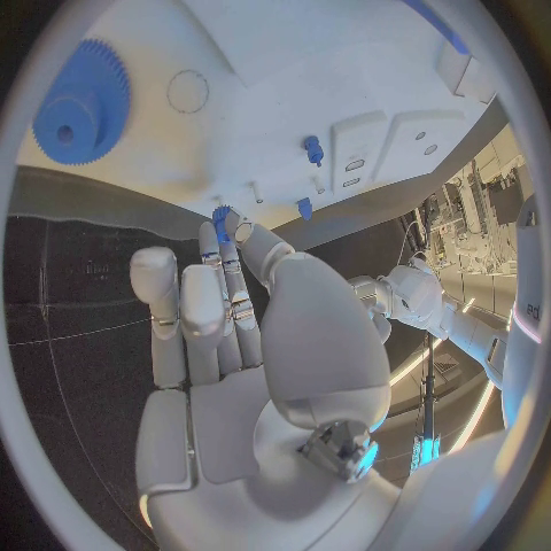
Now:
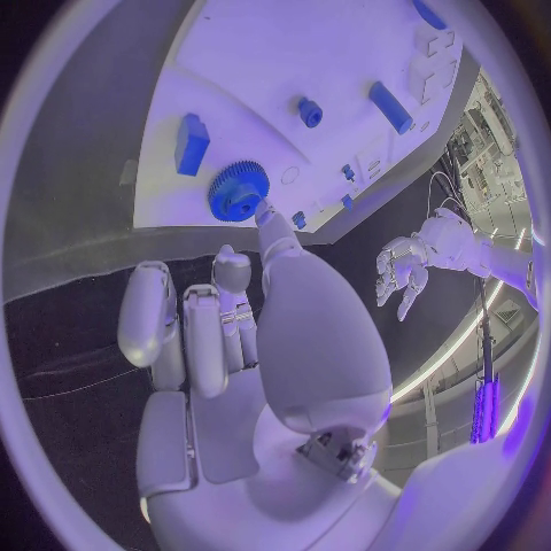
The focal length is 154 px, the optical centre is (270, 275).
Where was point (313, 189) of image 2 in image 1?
[249, 157]
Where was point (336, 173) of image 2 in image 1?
[294, 145]
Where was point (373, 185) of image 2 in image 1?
[343, 202]
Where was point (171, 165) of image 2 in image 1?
out of view
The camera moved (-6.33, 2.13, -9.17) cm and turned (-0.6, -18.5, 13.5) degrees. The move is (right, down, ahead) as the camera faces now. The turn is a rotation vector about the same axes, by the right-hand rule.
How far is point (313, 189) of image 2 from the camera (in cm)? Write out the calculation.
Same point in image 1: (249, 157)
Lens distortion: too large to triangulate
Estimated depth ≈ 21.1 cm
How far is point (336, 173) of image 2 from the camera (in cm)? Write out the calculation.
Same point in image 1: (294, 145)
Lens distortion: too large to triangulate
Estimated depth ≈ 19.9 cm
